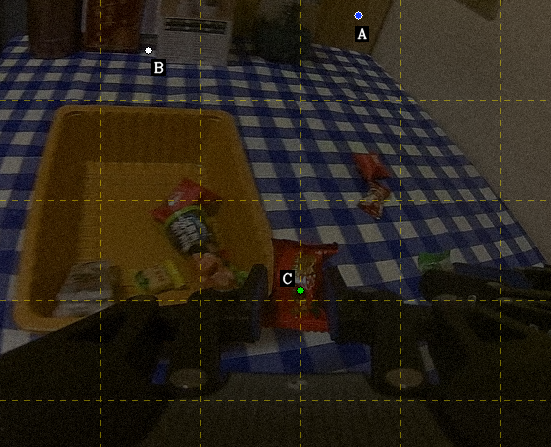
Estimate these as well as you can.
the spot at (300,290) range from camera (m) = 0.15
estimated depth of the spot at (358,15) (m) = 0.76
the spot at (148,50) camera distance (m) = 0.61
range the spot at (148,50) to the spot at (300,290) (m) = 0.64
